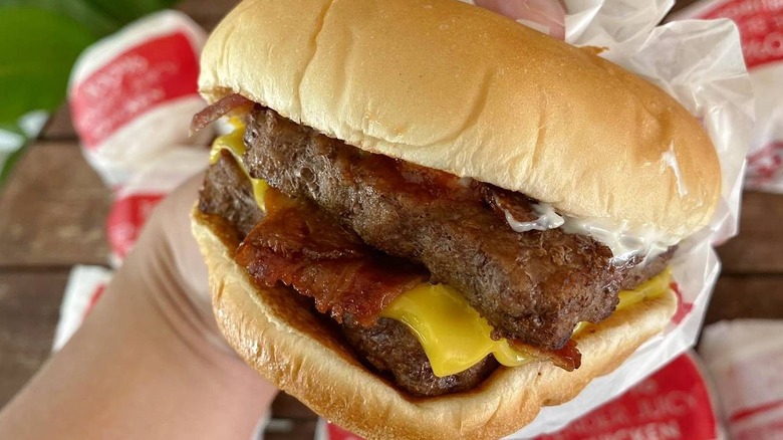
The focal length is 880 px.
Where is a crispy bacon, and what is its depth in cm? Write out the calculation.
Pixel: (322, 260)
Edges: (254, 228), (399, 294)
Apparent size = √((399 − 254)² + (294 − 228)²) = 159 px
True size ≈ 3.4 cm
Depth = focal length × true size ÷ apparent size = 880 × 3.4 ÷ 159 = 18.8 cm
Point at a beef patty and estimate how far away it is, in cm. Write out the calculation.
Pixel: (443, 230)
Edges: (247, 131), (608, 314)
Apparent size = √((608 − 247)² + (314 − 131)²) = 405 px
True size ≈ 8.4 cm
Depth = focal length × true size ÷ apparent size = 880 × 8.4 ÷ 405 = 18.3 cm
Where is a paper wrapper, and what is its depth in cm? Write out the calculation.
Pixel: (137, 93)
Edges: (98, 174), (179, 13)
Apparent size = √((179 − 98)² + (174 − 13)²) = 180 px
True size ≈ 7.3 cm
Depth = focal length × true size ÷ apparent size = 880 × 7.3 ÷ 180 = 35.7 cm
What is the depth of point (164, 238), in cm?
29.1
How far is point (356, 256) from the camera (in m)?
0.19
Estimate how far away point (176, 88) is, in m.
0.36
